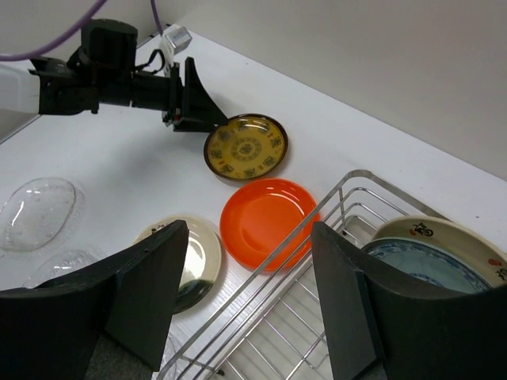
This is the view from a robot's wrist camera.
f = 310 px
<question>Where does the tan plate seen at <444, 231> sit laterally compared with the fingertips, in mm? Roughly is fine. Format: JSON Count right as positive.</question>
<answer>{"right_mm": 165}</answer>
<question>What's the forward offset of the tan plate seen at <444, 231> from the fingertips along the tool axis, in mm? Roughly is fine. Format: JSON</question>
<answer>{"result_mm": 63}</answer>
